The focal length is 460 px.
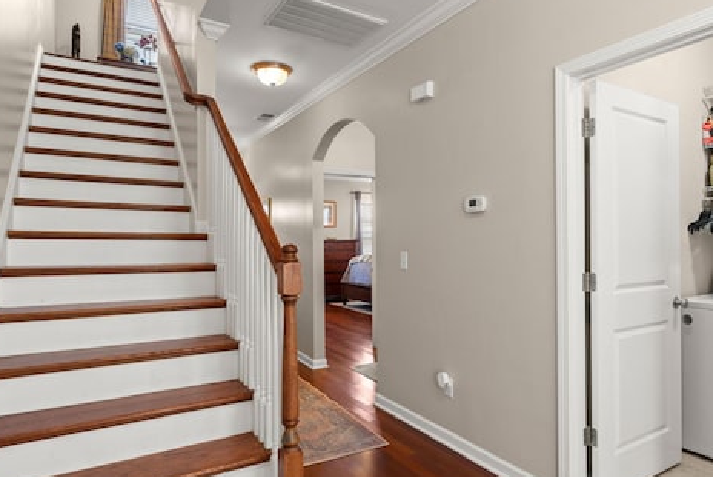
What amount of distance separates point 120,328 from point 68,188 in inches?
46.8

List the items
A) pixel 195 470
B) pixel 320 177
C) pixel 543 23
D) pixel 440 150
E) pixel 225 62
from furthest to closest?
pixel 320 177
pixel 225 62
pixel 440 150
pixel 543 23
pixel 195 470

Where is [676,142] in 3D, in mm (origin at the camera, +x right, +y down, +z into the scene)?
(1812, -540, 2558)

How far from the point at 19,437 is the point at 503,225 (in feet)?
7.46

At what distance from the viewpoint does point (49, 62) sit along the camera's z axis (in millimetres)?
4450

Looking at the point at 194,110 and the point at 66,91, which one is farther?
the point at 66,91

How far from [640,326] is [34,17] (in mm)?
4838

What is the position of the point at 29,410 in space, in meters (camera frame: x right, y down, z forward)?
(-1.30, 0.69, 1.86)

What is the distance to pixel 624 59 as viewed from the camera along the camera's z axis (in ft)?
6.31

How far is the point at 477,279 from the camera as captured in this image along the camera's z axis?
263 cm

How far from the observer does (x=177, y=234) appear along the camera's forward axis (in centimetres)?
283

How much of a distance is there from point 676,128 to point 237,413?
2767 mm

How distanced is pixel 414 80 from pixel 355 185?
24.1 feet

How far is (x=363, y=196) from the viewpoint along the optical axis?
33.9 feet

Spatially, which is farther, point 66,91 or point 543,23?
point 66,91

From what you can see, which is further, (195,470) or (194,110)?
(194,110)

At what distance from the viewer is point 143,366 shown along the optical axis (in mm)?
2067

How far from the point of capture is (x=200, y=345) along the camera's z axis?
86.2 inches

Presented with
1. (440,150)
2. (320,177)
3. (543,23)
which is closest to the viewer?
(543,23)

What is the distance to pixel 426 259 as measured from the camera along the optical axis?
10.1 feet

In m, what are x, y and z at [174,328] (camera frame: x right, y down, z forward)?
(-0.92, 0.46, 2.35)

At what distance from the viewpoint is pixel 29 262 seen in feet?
8.00

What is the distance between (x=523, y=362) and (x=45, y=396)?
2168 mm
